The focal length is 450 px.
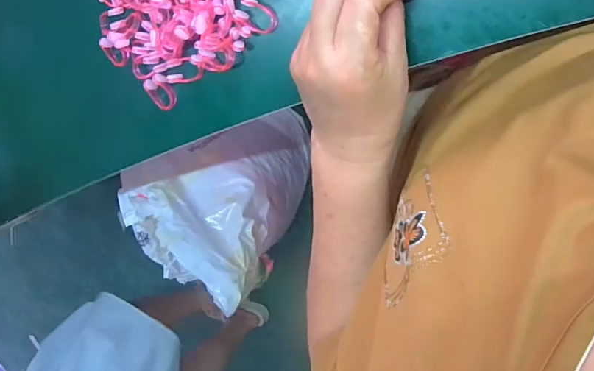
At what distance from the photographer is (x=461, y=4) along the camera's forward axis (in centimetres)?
29.1

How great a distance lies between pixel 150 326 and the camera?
961 millimetres

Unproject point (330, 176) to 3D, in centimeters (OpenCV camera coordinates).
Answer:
(2.5, -0.7, 33.9)

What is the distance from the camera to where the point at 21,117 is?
530 mm

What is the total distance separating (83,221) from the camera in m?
1.91

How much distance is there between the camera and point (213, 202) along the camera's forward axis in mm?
892

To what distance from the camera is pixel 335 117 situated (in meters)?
0.29

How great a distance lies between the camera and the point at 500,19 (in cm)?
28.2

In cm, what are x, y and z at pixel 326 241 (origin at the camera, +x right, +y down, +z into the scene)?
(2.3, 4.6, 37.2)

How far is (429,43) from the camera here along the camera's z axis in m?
0.31

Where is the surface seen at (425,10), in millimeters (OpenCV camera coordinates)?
(90, -130, 306)

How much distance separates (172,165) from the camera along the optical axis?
34.93 inches
